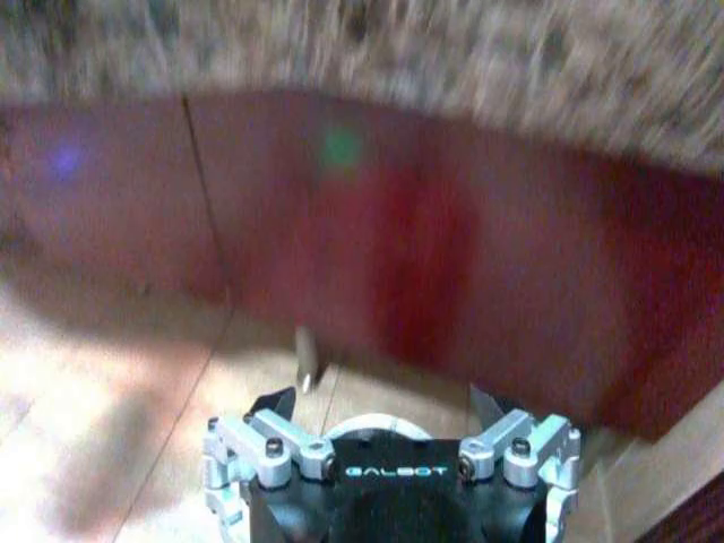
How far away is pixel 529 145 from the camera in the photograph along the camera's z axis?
381 millimetres
